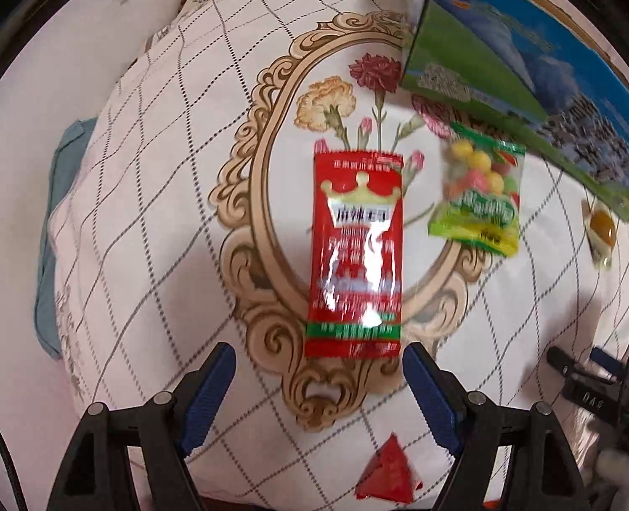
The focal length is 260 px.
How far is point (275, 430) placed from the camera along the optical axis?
0.570ft

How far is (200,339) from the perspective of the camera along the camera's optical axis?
0.184m

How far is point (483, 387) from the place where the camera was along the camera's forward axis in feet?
0.507

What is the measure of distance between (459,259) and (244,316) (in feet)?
0.540

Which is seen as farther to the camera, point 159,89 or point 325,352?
point 159,89

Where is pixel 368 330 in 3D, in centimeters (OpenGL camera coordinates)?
(3.6, -5.0, -16.6)

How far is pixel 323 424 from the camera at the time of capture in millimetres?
171

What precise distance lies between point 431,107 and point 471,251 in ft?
0.422

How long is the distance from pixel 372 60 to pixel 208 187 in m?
0.192

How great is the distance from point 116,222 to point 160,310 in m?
0.109

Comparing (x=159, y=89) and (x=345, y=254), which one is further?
(x=159, y=89)

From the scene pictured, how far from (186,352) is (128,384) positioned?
0.333ft

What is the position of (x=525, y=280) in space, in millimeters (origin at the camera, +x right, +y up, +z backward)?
(173, -16, -160)

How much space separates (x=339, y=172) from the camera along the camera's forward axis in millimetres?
183

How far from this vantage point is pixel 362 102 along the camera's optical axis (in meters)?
0.192

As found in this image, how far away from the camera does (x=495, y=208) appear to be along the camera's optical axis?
151 mm

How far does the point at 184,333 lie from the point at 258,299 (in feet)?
0.240

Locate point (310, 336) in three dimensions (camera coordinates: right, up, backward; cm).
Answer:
(-0.3, -5.5, -17.1)

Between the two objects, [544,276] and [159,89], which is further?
[159,89]

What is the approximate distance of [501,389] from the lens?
0.499 ft

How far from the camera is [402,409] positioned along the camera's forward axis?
0.546 ft
